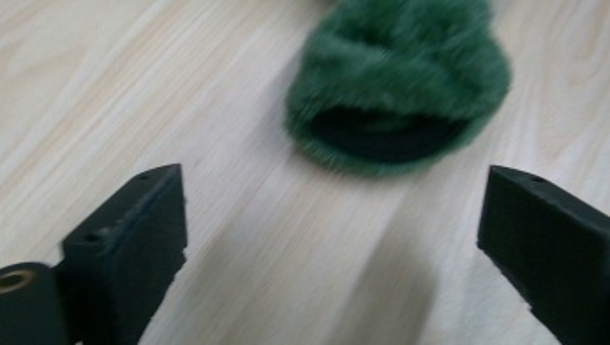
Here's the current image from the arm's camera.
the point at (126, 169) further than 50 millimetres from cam Yes.
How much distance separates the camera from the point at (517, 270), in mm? Estimated at 81 millimetres.
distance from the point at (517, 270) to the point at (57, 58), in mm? That's roughly 162 millimetres.
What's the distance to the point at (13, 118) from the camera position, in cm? Its depth is about 12.9 centimetres.
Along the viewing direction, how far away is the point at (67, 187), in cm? Maybe 12.2 centimetres.
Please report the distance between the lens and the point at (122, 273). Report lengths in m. Roughly 0.063 metres.
